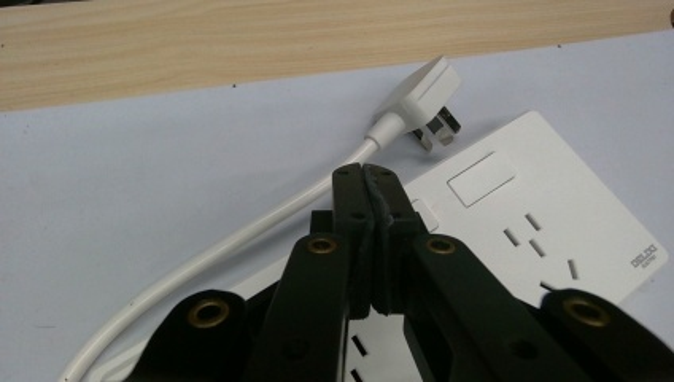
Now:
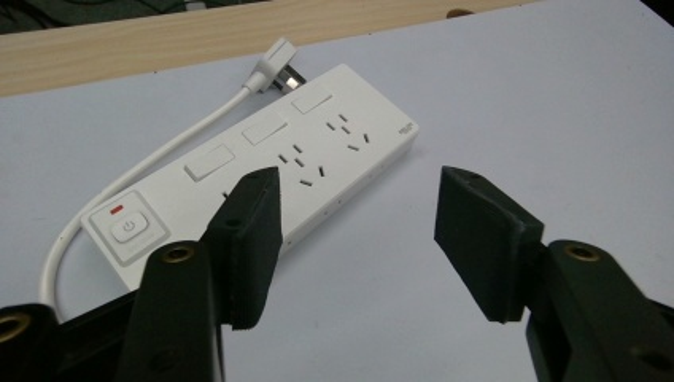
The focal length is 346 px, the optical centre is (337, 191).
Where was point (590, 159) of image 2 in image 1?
out of view
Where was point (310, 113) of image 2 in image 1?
[478, 207]
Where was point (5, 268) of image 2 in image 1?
out of view
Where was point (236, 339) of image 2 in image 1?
out of view
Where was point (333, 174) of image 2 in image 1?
hidden
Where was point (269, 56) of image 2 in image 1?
[421, 92]
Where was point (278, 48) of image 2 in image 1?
[437, 77]
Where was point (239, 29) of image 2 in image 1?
[356, 16]
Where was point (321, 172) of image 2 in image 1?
hidden
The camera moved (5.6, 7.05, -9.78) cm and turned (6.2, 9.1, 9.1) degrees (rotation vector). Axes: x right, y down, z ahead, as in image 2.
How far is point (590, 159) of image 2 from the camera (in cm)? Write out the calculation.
Match in image 1: out of view, so can't triangulate
Depth ≈ 29.9 cm
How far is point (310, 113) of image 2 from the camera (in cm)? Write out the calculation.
Match in image 1: (478, 207)
Lens distortion: small
Corrected for the turn = (478, 207) rotated by (-6.2, -9.1, -9.1) degrees = (422, 226)
Shift in y = 226 - 113 = 113 px
Pixels from centre = 226 - 191 = 35 px
Depth = (focal length · move down - pixels from centre · move ahead) / shift = (346 · 7.05 - 35 · (-9.78)) / 113 = (2439.3 - (-342.3)) / 113 = 2781.6 / 113 = 24.6 cm
